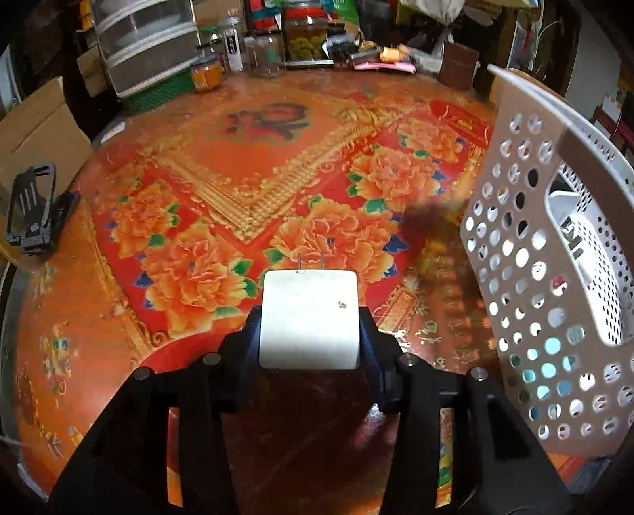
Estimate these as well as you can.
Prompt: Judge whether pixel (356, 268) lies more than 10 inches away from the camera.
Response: no

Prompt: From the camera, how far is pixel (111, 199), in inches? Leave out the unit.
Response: 8.7

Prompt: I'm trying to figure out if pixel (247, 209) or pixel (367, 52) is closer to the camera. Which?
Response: pixel (247, 209)

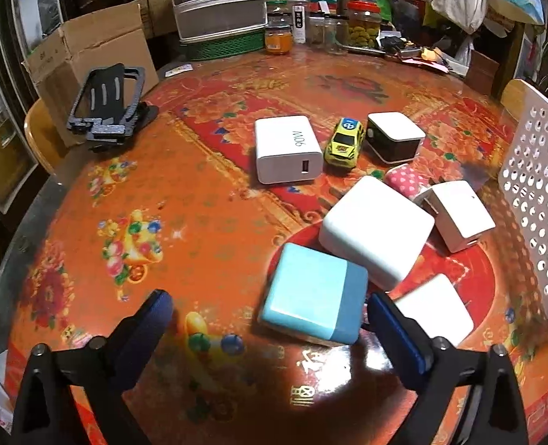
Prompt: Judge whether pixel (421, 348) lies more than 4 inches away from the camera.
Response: no

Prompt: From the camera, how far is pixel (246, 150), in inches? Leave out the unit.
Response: 9.0

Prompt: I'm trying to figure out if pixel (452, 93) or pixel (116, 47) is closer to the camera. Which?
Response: pixel (116, 47)

